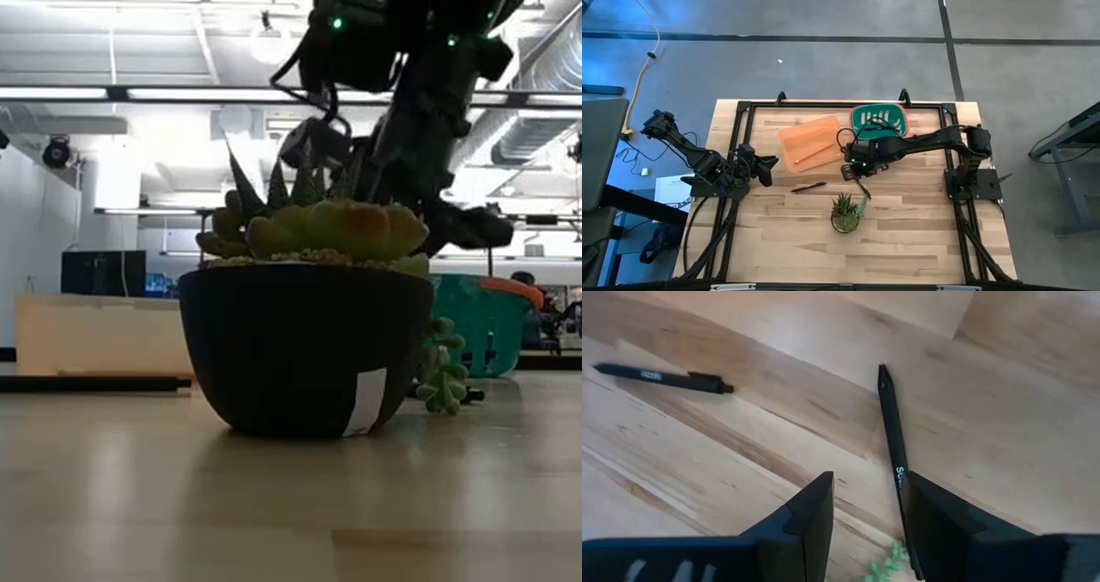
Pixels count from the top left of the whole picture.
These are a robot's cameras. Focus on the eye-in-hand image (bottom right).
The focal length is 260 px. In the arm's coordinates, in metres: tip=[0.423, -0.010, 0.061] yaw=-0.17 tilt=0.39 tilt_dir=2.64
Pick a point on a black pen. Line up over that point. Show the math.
Black pen: pixel (893, 452)
Going straight down, the gripper lands at: (897, 446)
Gap right in the image ≈ -0.001 m
Gap up in the image ≈ -0.004 m
Image right, in the arm's axes = (cos(yaw), sin(yaw)) = (cos(-0.17), sin(-0.17)) = (0.986, -0.169)
Image up, in the arm's axes = (-sin(yaw), cos(yaw)) = (0.169, 0.986)
Move = gap right × image right + gap up × image up = -0.001 × (0.986, -0.169) + (-0.004) × (0.169, 0.986) = (-0.002, -0.004) m
Target = tip + move = (0.423, -0.010) + (-0.002, -0.004) = (0.421, -0.014) m
Distance to move = √((-0.002)² + (-0.004)²) = 0.004 m
Lined up to begin with (within 0.02 m)? 0.004 < 0.02, so yes
